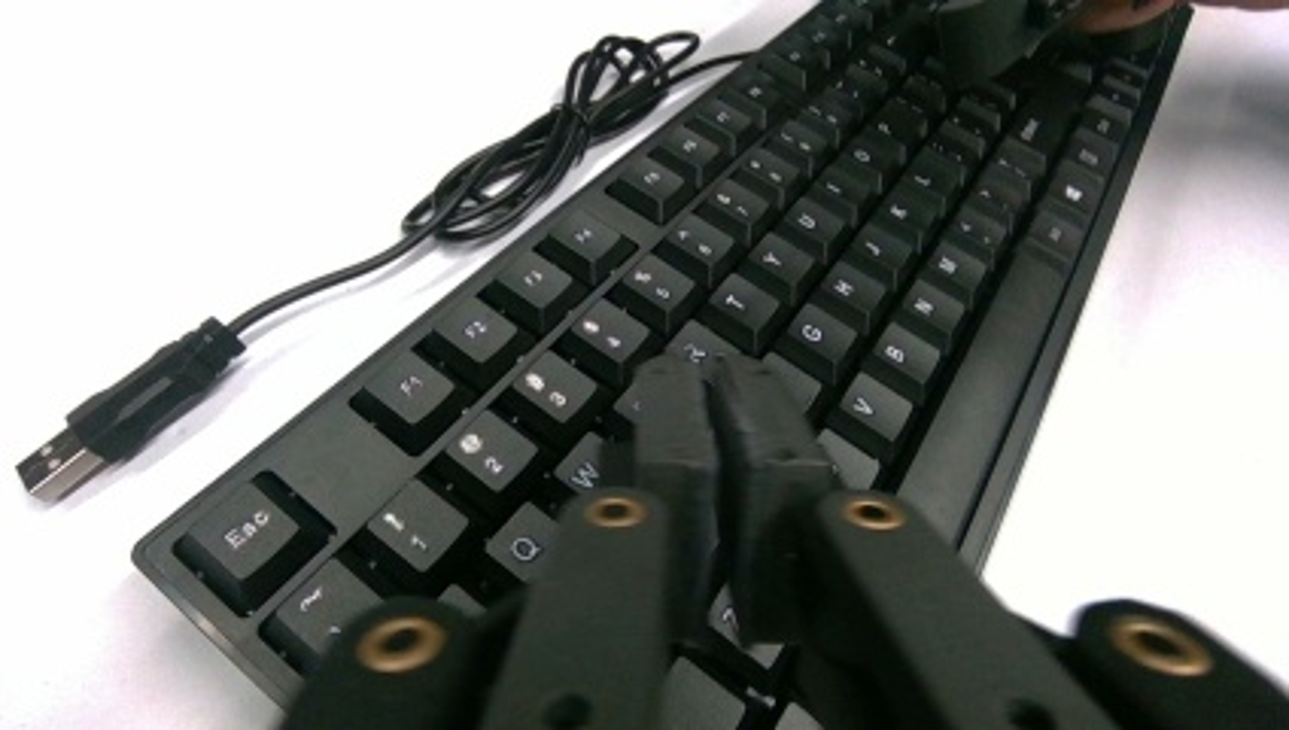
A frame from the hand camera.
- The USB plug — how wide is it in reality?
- 0.012 metres
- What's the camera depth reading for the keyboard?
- 0.182 metres
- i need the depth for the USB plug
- 0.134 metres
